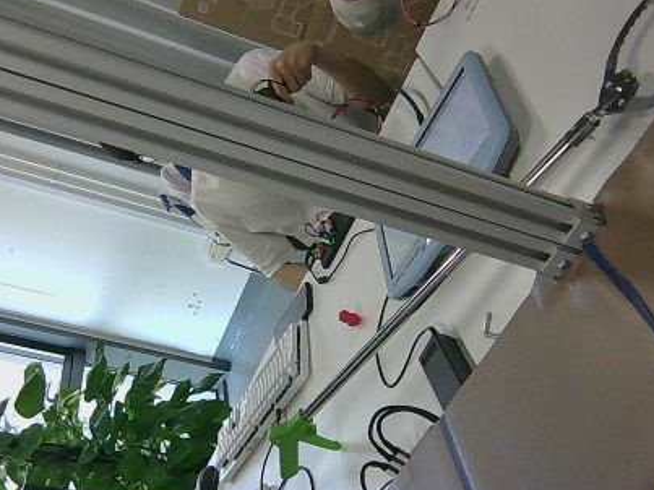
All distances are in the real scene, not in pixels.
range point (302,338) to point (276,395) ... 0.4 feet.
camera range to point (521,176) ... 3.0 feet.
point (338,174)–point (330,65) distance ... 3.5 feet.
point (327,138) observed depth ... 1.8 feet.
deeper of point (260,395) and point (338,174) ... Point (260,395).
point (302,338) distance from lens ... 4.5 feet.
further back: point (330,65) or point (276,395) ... Point (330,65).
